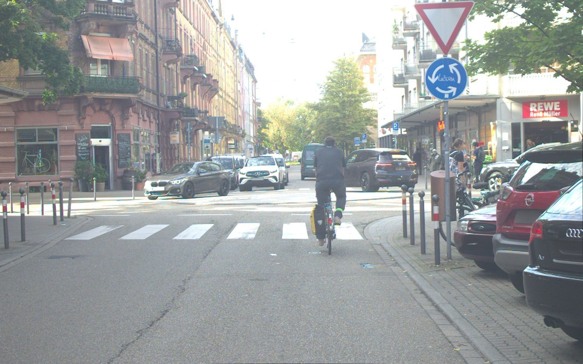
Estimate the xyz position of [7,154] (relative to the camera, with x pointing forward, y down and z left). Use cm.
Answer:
(4804, -108, 1303)

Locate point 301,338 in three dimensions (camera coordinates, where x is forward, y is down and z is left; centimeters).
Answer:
(875, 134, -10)

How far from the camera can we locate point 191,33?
74378 millimetres

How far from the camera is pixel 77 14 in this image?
42077 mm

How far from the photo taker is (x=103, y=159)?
48.0 m

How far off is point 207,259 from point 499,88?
29085 mm

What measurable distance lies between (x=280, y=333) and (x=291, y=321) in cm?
69

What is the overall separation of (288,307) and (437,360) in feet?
9.64

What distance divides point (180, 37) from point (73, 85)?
26.6 m

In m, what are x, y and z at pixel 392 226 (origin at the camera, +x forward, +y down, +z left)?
(21.90, 1.00, -2.17)

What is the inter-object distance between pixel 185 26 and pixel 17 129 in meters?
24.0

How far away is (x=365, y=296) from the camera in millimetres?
11475

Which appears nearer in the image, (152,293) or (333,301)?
(333,301)

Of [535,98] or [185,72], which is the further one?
[185,72]

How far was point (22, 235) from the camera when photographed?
20216 mm

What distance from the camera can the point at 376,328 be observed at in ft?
30.6

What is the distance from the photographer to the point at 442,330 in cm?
918

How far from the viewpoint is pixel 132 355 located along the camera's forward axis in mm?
8159

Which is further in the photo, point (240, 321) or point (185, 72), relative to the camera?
point (185, 72)

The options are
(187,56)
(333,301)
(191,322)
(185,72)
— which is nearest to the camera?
(191,322)

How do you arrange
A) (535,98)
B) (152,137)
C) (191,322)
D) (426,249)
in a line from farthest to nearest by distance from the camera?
(152,137)
(535,98)
(426,249)
(191,322)

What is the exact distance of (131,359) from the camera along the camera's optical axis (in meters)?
7.97

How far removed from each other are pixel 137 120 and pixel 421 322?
1629 inches
